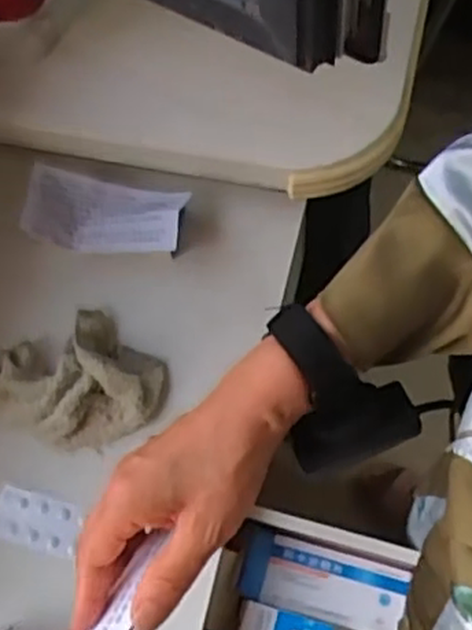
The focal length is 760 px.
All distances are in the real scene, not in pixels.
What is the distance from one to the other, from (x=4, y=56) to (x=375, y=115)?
98.1cm

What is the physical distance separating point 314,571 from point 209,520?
350 mm

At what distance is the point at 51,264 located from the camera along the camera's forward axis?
0.741 meters

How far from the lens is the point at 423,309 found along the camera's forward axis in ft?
1.253

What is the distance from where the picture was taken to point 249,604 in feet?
2.165

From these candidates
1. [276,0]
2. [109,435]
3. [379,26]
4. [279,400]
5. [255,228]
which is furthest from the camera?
[255,228]

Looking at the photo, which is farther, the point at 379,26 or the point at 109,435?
the point at 109,435

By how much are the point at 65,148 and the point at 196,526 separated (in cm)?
48.5

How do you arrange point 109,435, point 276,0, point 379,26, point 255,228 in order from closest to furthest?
1. point 276,0
2. point 379,26
3. point 109,435
4. point 255,228

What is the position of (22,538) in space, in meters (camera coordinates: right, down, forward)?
(-0.176, 0.185, 0.647)

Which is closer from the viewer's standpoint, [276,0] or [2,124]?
[276,0]

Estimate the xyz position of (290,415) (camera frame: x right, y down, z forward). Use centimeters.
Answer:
(2.7, 5.0, 37.9)

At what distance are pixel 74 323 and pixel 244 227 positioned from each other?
185mm

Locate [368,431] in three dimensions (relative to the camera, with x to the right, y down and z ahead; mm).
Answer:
(70, 62, 401)

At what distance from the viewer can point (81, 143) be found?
740mm

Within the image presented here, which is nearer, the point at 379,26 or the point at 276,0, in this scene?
the point at 276,0

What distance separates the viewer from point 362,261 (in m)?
0.385

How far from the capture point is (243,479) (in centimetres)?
37.2

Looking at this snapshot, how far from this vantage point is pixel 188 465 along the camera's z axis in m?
0.375

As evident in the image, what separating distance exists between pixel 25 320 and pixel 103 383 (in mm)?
121

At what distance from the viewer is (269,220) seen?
2.447 ft

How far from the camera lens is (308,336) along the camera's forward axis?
1.286ft

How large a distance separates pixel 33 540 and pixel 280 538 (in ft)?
0.697
